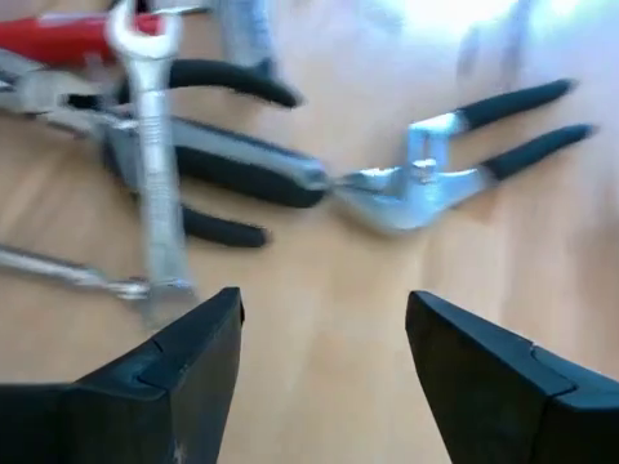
**Question:** In this picture, how far from the camera is the surface at 116,205?
(a) 10.1 in (b) 6.9 in (c) 14.9 in (d) 4.7 in
**Answer:** (b) 6.9 in

**Question:** Where along the depth axis is the wrench located at 154,168, counting from the camera?
(a) 12.8 in (b) 6.2 in (c) 26.5 in
**Answer:** (b) 6.2 in

**Question:** Depth to the surface at 364,429, please.
(a) 7.0 in (b) 3.3 in
**Answer:** (a) 7.0 in

**Question:** Say the depth of the surface at 435,45.
(a) 24.1 in (b) 10.9 in (c) 2.3 in (d) 5.0 in
**Answer:** (b) 10.9 in

